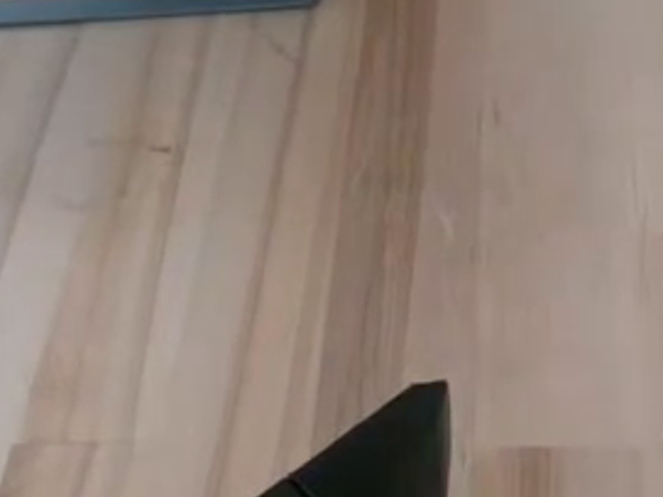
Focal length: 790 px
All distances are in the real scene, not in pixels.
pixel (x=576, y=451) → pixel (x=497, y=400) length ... 3 cm
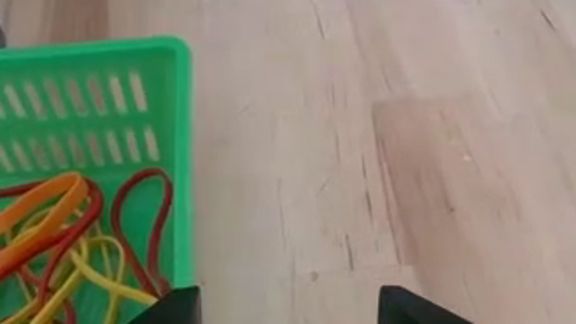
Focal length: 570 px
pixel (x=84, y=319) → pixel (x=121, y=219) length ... 4 cm
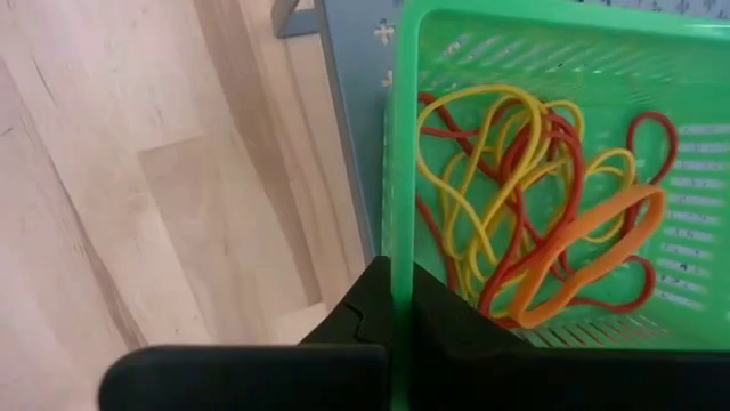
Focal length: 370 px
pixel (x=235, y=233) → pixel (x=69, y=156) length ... 11 cm
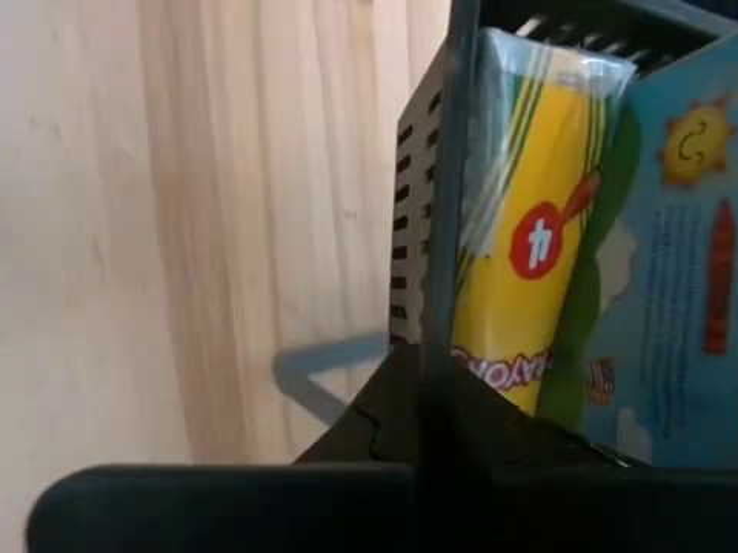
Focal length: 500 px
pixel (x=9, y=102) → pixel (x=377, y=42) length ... 17 cm
